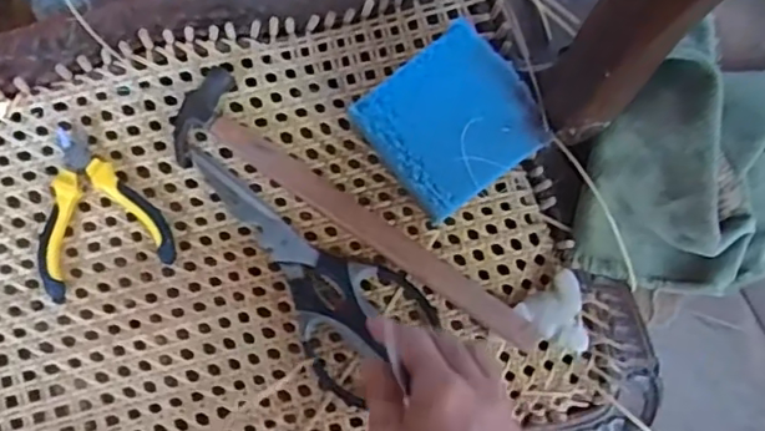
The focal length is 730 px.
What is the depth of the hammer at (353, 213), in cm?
47.7
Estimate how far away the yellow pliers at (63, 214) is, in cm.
46.3
